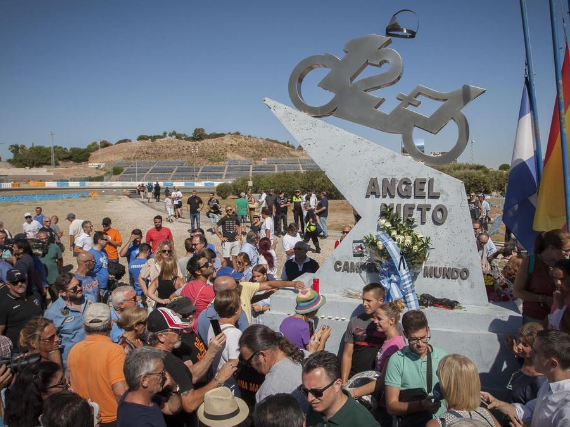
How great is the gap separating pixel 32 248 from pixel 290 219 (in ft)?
50.7

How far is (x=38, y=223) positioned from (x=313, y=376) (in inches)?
513

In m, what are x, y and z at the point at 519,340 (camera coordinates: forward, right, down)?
(3.61, 2.00, 1.08)

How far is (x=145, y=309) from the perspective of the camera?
444cm

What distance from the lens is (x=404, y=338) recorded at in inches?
156

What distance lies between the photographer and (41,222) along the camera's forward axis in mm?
13991

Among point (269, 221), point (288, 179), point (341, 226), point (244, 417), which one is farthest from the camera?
point (288, 179)

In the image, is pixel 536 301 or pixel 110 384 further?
pixel 536 301

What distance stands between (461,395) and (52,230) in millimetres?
10937

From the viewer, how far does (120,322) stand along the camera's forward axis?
4249mm

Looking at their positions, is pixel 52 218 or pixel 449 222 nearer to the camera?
pixel 449 222

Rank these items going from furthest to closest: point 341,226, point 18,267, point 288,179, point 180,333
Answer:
point 288,179 → point 341,226 → point 18,267 → point 180,333

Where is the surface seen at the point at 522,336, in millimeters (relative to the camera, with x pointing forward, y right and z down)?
(3588, 2006, 1039)

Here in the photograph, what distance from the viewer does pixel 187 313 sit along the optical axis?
14.5ft

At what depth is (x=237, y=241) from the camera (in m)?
11.6

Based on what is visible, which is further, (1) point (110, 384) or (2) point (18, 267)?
(2) point (18, 267)

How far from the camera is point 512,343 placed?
3.96 m

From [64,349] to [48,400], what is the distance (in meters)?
2.47

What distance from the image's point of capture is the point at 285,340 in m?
3.53

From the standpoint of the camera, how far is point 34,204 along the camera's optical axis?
1403 inches

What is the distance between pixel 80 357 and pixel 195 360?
0.97 metres

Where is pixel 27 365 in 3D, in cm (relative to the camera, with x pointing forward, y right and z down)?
(339, -193, 114)

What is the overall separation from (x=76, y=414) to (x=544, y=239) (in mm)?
4480
